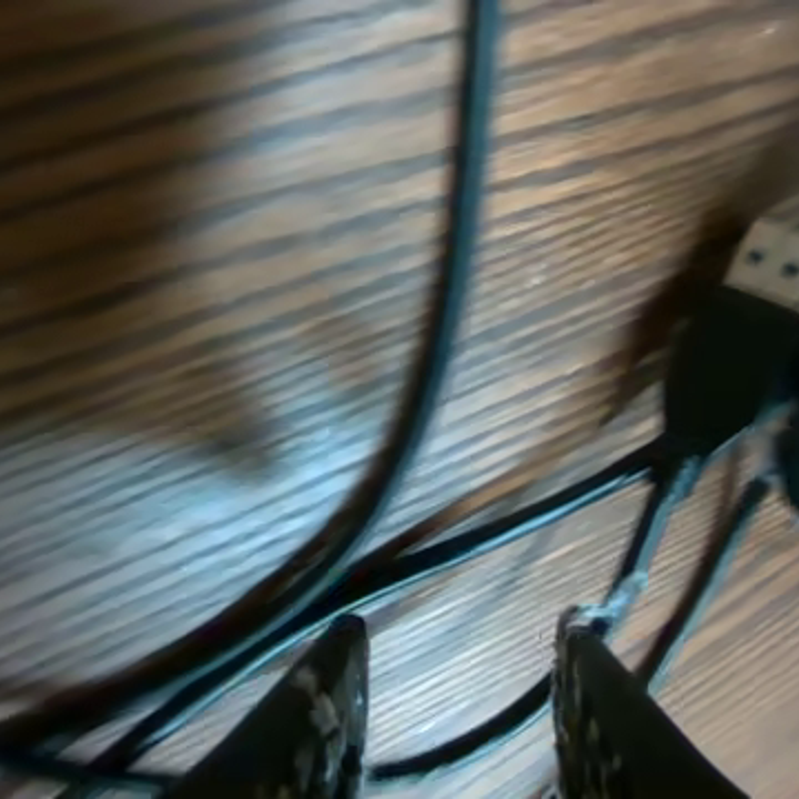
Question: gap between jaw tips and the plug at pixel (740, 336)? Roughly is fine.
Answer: 6 centimeters

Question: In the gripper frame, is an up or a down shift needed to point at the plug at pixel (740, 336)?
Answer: up

